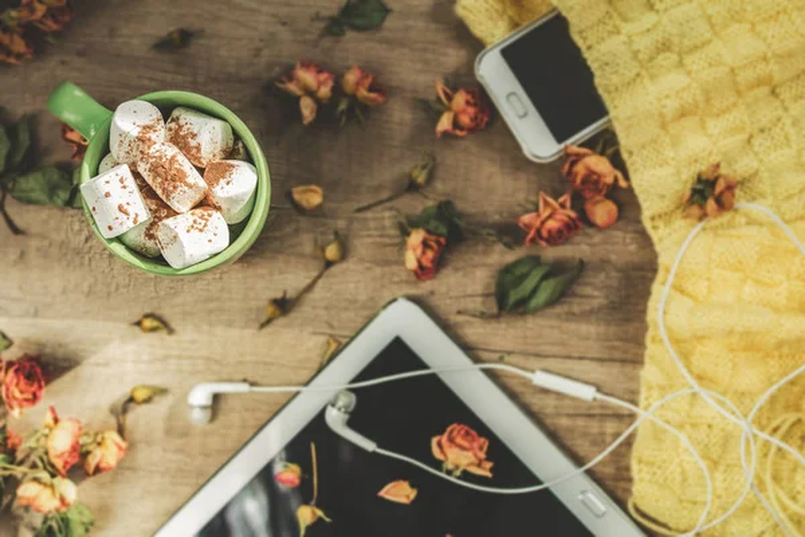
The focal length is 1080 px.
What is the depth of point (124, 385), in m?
0.625
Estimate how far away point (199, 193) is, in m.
0.518
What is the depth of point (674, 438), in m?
0.614
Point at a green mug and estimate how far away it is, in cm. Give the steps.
Pixel: (98, 149)
Edge pixels: (52, 93), (259, 232)
Size in the image = sqrt((259 - 52)**2 + (232 - 93)**2) = 249 px
Real size ~ 12.1 cm
Distance from the camera = focal length * real size / size in the image = 1080 * 12.1 / 249 = 52.5 cm
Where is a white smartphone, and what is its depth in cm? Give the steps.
Pixel: (542, 87)
Edge pixels: (517, 31), (569, 142)
Size in the image = sqrt((569 - 517)**2 + (142 - 31)**2) = 123 px
Real size ~ 7.0 cm
Distance from the camera = focal length * real size / size in the image = 1080 * 7.0 / 123 = 61.5 cm
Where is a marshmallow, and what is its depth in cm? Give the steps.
Pixel: (114, 202)
Edge pixels: (103, 173), (126, 230)
Size in the image = sqrt((126 - 103)**2 + (230 - 173)**2) = 61 px
Real size ~ 2.9 cm
Distance from the camera = focal length * real size / size in the image = 1080 * 2.9 / 61 = 51.3 cm
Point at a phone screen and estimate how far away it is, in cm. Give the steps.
Pixel: (556, 78)
Edge pixels: (531, 30), (582, 129)
Size in the image = sqrt((582 - 531)**2 + (129 - 30)**2) = 111 px
Real size ~ 6.3 cm
Distance from the camera = focal length * real size / size in the image = 1080 * 6.3 / 111 = 61.3 cm
